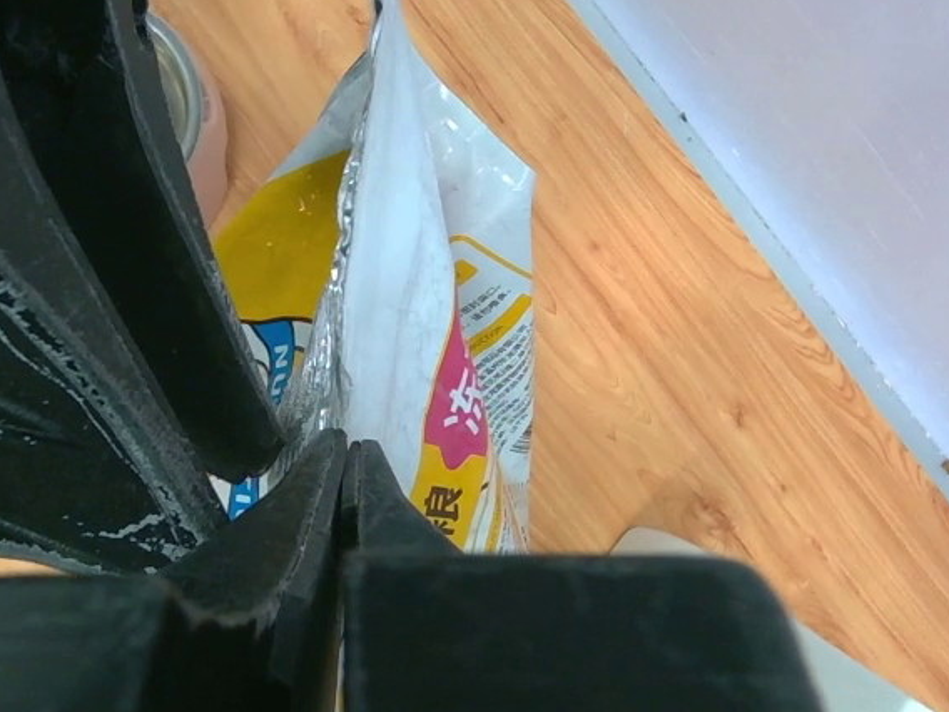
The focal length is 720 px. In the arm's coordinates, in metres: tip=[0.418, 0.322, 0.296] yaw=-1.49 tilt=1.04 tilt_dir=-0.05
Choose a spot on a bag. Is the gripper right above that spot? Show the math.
Bag: pixel (375, 246)
Spot straight below the gripper: (267, 461)
Error right in the picture ≈ 0.007 m
Error up in the picture ≈ 0.045 m
Picture right, in the arm's axes = (cos(yaw), sin(yaw)) = (cos(-1.49), sin(-1.49)) = (0.081, -0.997)
Picture up, in the arm's axes = (-sin(yaw), cos(yaw)) = (0.997, 0.081)
Move = error right · picture right + error up · picture up = 0.007 · (0.081, -0.997) + 0.045 · (0.997, 0.081) = (0.045, -0.003) m
New position = tip + move = (0.418, 0.322) + (0.045, -0.003) = (0.463, 0.319) m
Length of the move = √(0.045² + (-0.003)²) = 0.045 m
Lined up (within 0.02 m)? 0.045 ≥ 0.02, so no
